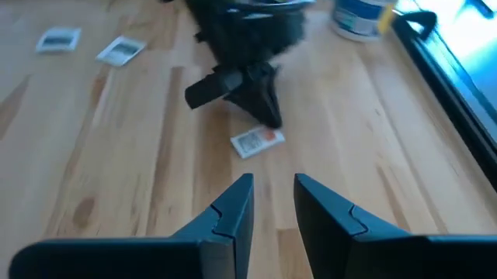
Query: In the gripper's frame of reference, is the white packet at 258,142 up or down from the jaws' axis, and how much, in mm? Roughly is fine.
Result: Down: 60 mm.
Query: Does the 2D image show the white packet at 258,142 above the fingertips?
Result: Yes.
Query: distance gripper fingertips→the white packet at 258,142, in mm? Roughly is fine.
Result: ~210 mm.
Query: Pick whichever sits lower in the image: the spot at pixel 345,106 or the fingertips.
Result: The fingertips.
